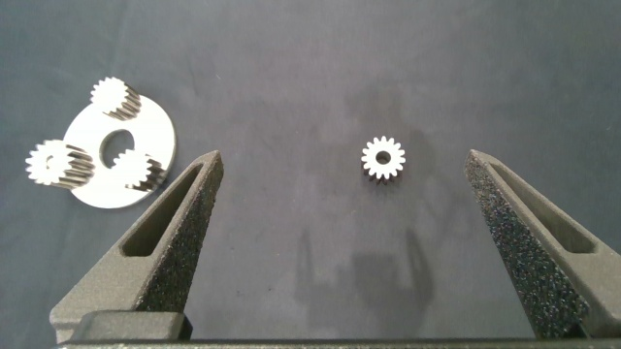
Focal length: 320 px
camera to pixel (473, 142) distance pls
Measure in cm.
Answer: 32.4 centimetres
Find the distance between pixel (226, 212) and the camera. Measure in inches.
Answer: 13.4 inches
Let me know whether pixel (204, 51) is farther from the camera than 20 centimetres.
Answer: yep
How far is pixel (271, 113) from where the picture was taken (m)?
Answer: 0.359 metres
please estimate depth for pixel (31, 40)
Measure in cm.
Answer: 42.8 centimetres
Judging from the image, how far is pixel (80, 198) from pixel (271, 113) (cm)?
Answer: 23.6 centimetres
